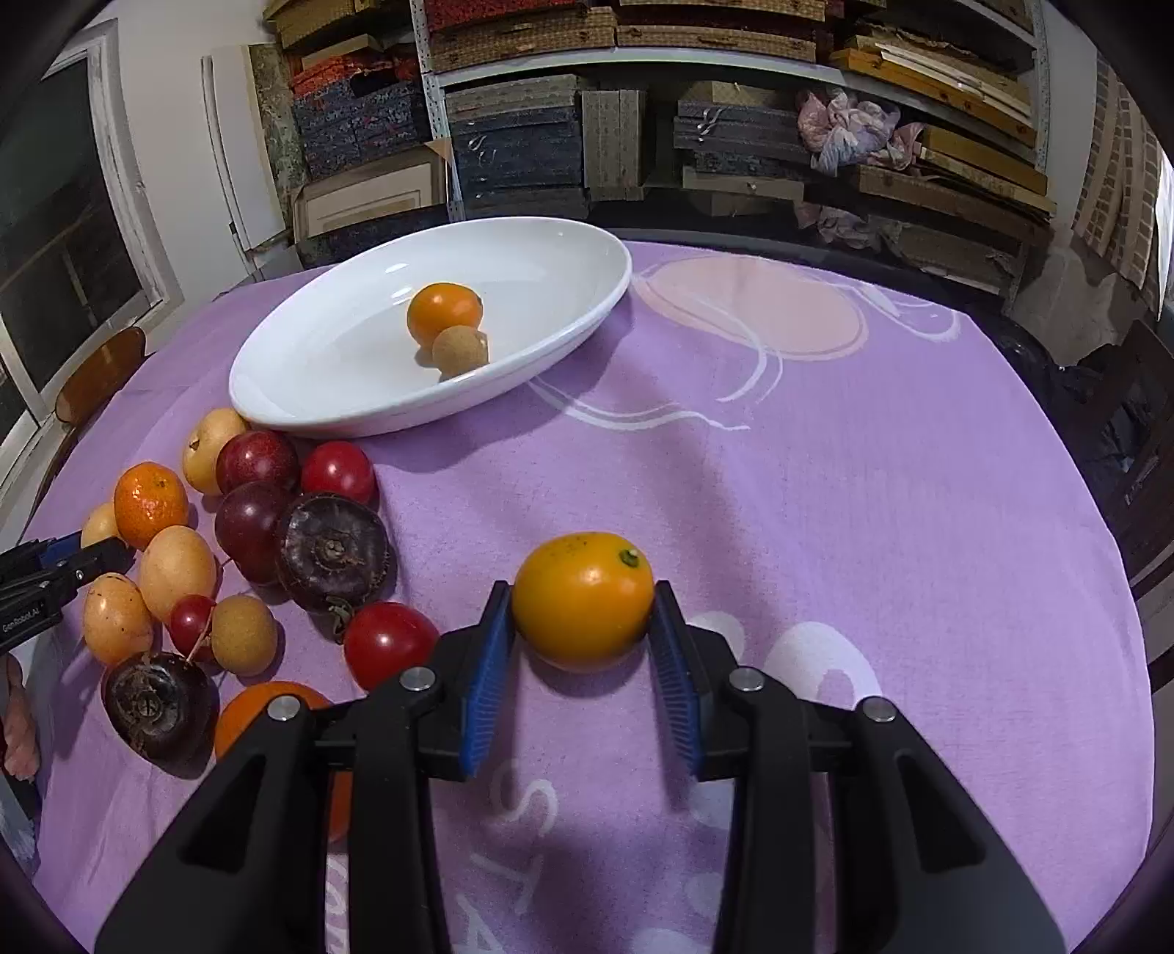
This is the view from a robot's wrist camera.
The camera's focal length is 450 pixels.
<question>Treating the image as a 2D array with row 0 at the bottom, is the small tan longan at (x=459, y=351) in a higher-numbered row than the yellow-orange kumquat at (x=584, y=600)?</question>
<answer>yes</answer>
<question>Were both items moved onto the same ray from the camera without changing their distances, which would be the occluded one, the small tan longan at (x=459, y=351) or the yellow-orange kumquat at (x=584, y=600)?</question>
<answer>the small tan longan</answer>
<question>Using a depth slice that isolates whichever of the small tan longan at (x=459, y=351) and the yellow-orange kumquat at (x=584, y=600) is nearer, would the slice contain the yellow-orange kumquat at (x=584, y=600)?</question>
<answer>yes</answer>
